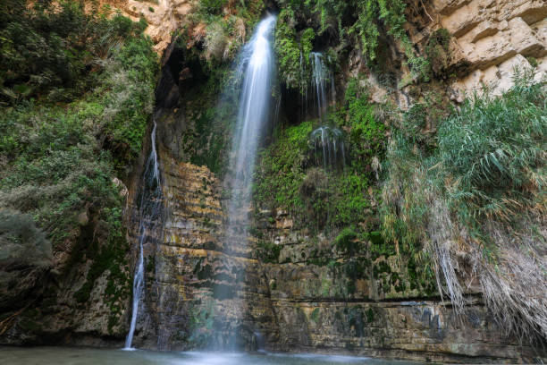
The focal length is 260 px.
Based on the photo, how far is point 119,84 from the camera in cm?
653

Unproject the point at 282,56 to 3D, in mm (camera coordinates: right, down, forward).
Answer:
(329, -4403, 9117)

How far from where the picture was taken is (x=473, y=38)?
280 inches

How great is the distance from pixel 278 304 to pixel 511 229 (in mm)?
5264

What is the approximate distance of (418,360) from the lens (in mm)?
5051

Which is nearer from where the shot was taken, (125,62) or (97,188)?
(97,188)

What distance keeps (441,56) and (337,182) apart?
4.52m

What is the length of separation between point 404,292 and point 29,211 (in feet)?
23.4

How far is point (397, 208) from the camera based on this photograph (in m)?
6.24

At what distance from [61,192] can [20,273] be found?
1.37 metres

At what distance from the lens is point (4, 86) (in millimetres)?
5598

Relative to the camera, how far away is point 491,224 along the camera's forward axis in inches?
196

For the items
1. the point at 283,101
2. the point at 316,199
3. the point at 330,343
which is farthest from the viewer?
the point at 283,101

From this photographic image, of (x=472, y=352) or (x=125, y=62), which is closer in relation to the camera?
(x=472, y=352)

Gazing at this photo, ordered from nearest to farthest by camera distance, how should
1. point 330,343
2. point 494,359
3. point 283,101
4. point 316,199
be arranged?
point 494,359, point 330,343, point 316,199, point 283,101

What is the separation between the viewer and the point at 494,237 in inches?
192

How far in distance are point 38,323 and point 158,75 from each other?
6607 mm

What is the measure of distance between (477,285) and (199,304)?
18.9 ft

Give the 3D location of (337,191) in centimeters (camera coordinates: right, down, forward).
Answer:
(184, 27, 750)

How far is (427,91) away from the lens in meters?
7.45

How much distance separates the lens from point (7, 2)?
5.68 metres

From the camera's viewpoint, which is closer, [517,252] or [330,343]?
[517,252]

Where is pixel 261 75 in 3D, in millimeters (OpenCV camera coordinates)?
(-433, -3829, 9320)
